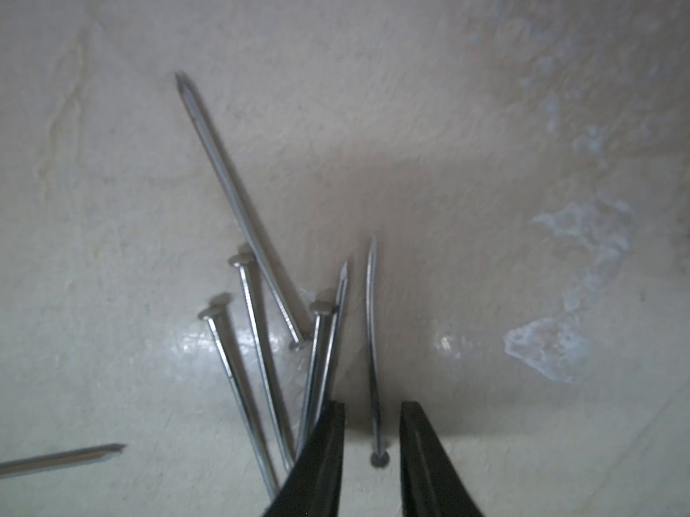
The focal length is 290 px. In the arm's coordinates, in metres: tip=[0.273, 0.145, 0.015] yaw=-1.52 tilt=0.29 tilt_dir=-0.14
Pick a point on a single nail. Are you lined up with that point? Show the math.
Single nail: pixel (373, 358)
Where the gripper would land: (373, 412)
Gap right in the picture ~ 0.000 m
Gap up in the picture ~ 0.019 m
Picture right, in the arm's axes = (cos(yaw), sin(yaw)) = (cos(-1.52), sin(-1.52)) = (0.051, -0.999)
Picture up, in the arm's axes = (-sin(yaw), cos(yaw)) = (0.999, 0.051)
Move = gap right * picture right + gap up * picture up = 0.000 * (0.051, -0.999) + 0.019 * (0.999, 0.051) = (0.019, 0.001) m
Goal = tip + move = (0.273, 0.145) + (0.019, 0.001) = (0.292, 0.146) m
Length of the move = sqrt(0.019**2 + 0.001**2) = 0.019 m
Lined up (within 0.02 m)? 0.019 < 0.02, so yes
